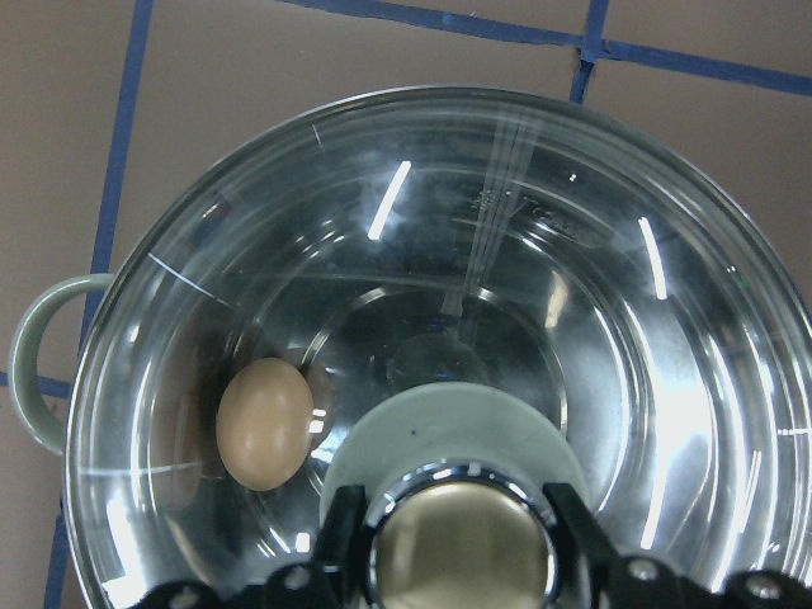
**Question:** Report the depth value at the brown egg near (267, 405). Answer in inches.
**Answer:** 10.0 in.

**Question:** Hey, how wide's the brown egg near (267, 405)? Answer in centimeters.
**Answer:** 3.9 cm.

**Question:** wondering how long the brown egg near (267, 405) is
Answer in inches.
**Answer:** 2.3 in.

